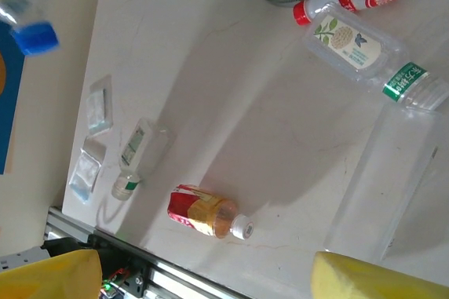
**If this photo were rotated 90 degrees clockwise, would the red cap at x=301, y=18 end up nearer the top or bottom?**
bottom

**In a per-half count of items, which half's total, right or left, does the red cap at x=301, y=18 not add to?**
left

